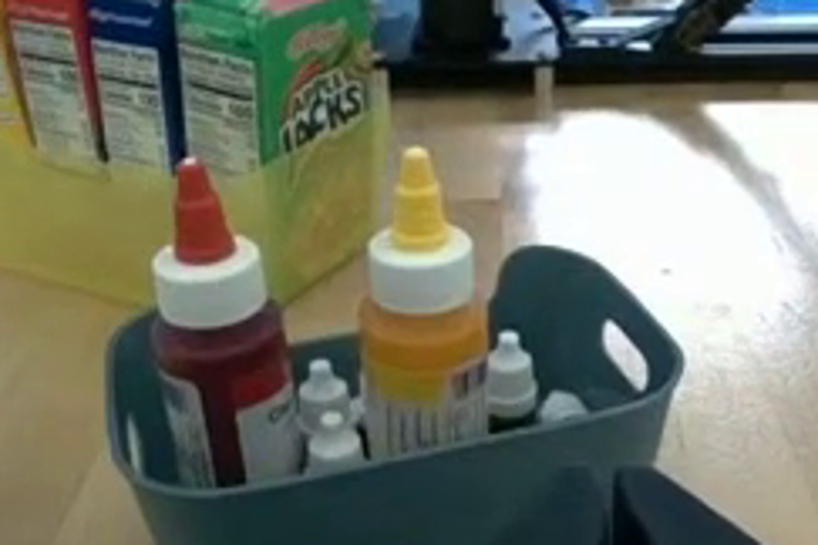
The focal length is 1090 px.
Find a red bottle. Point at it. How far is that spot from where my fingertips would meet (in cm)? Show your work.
Where the fingertips would meet: at (599, 514), depth ≈ 11.0 cm
Red bottle: at (213, 348), depth ≈ 27.8 cm
Forward = object depth - fingertip depth = 27.8 - 11.0 = 16.8 cm
Right of the fingertips ≈ -8.3 cm
Down from the fingertips ≈ -1.3 cm
Straight-line distance = √(forward² + right² + down²) = √(16.8² + (-8.3)² + (-1.3)²) = 18.8 cm
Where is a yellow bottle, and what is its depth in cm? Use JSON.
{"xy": [415, 314], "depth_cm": 28.3}
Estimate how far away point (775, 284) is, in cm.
47.3
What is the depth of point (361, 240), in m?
0.50
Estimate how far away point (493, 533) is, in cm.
29.2
